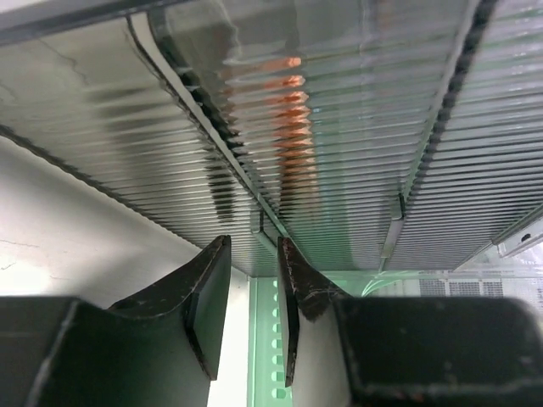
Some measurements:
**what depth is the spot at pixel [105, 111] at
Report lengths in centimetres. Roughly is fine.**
7 cm

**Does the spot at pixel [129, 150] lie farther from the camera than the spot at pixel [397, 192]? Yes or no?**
No

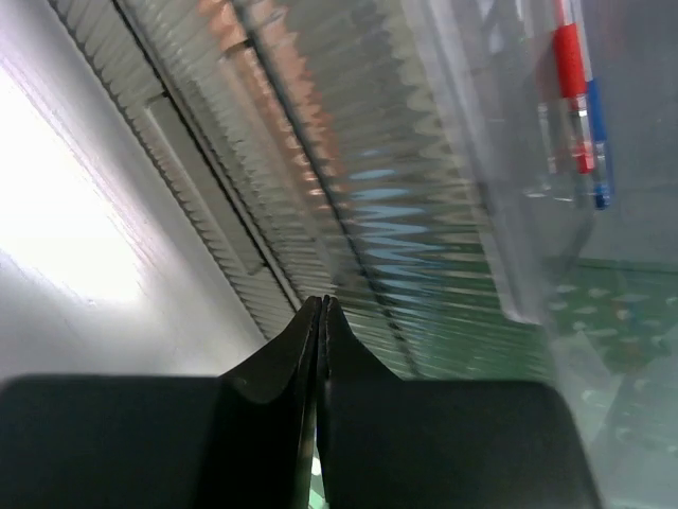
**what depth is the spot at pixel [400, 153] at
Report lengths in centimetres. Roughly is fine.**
9 cm

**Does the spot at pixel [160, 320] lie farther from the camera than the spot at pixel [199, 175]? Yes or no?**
Yes

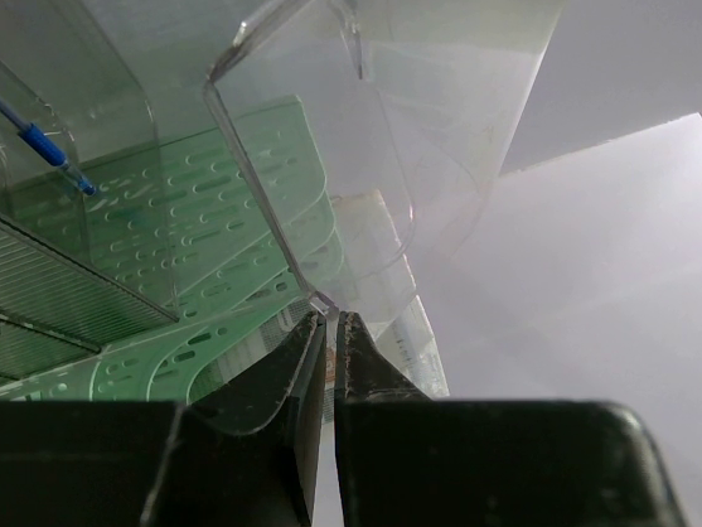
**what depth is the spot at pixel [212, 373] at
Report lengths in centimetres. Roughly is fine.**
50 cm

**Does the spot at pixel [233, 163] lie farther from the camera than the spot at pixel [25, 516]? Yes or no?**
Yes

